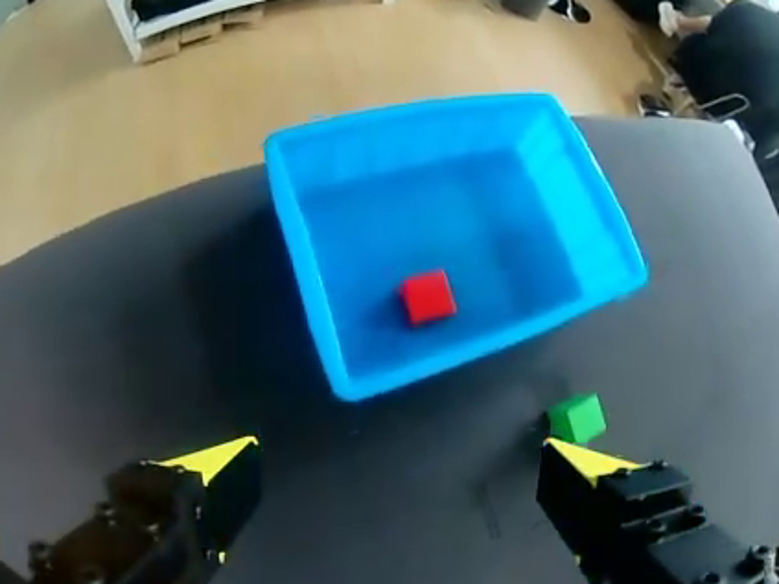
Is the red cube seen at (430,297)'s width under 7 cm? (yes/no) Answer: Yes.
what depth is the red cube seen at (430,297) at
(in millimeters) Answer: ~246 mm.
